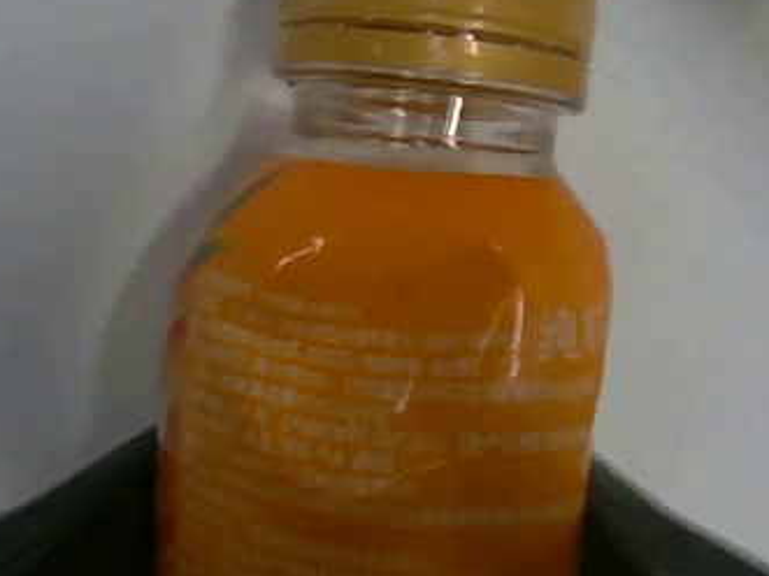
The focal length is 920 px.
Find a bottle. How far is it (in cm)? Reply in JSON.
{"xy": [389, 333], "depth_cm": 9.9}
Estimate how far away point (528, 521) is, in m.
0.107
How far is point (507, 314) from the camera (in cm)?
10.1
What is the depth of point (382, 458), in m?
0.100
